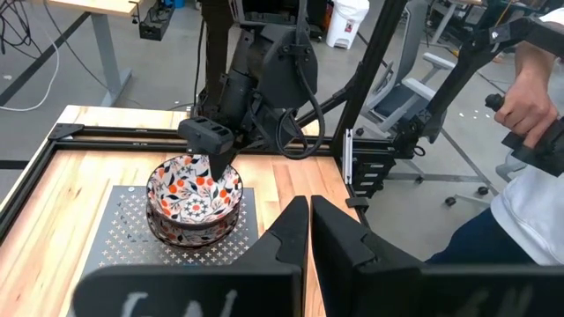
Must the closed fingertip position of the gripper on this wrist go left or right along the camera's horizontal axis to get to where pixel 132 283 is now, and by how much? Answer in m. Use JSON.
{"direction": "left", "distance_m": 0.029}

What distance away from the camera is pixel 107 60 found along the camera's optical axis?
6.531 ft

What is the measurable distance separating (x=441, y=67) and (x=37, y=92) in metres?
3.056

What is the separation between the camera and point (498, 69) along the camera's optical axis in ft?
14.944

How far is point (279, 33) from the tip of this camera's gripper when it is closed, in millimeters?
219

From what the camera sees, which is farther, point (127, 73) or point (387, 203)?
point (127, 73)

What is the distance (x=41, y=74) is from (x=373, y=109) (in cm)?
269.0

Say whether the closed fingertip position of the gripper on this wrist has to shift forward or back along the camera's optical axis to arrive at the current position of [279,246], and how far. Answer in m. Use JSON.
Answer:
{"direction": "back", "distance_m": 0.043}

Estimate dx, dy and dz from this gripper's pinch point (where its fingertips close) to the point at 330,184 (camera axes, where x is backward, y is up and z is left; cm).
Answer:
(-68.2, -4.5, -11.6)

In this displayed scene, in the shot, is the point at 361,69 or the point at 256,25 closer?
the point at 256,25

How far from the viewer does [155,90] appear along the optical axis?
2404mm

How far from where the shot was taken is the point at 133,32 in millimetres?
3120

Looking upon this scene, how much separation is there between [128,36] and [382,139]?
3.130m

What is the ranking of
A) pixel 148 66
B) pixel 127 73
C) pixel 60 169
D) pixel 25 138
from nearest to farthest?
pixel 60 169, pixel 25 138, pixel 127 73, pixel 148 66

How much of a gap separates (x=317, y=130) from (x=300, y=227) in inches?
35.11

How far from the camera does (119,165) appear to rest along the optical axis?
688 millimetres

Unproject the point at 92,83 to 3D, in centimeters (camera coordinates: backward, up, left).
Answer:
(-238.3, 66.1, 162.4)

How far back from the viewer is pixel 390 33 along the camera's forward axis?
24.83 inches

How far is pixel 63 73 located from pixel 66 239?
2536 millimetres

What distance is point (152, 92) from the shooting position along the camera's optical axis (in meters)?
2.385

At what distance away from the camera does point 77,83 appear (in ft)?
7.702

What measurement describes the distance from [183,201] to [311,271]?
31.3cm

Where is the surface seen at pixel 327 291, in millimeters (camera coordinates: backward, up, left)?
(-81, -37, -12)

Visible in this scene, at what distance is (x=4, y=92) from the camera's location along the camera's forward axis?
211.0cm

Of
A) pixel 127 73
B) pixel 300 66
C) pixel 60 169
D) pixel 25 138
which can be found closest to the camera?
pixel 300 66

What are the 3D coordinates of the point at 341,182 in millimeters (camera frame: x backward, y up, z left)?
(-808, -60, -161)
